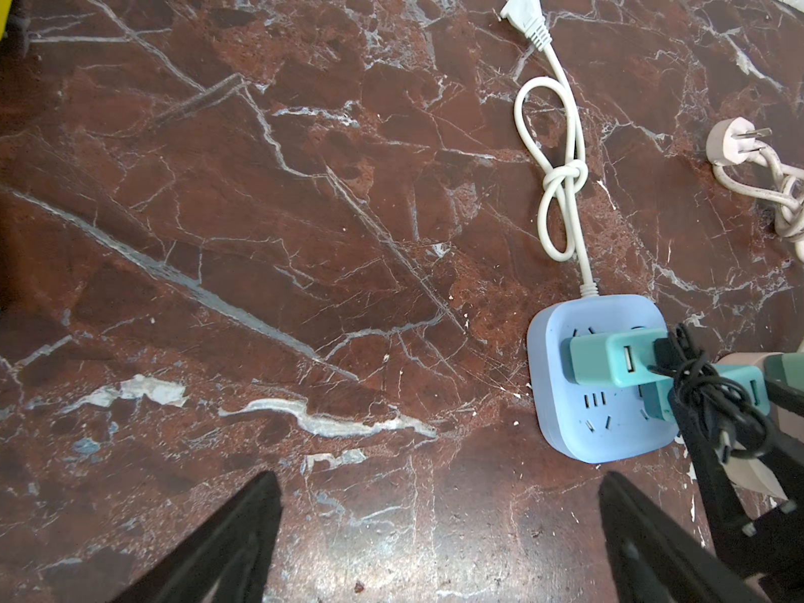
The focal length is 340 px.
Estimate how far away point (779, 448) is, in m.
0.14
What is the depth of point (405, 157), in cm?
24.4
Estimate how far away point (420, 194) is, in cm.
24.2
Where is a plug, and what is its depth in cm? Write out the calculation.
Location: (730, 143)
Edges: (709, 133), (759, 154)
Span in the image = √((759 - 709)² + (154 - 133)²) = 54 px
Actual span ≈ 5.0 cm
Depth = focal length × actual span / span in the image = 340 × 5.0 / 54 = 31.5 cm
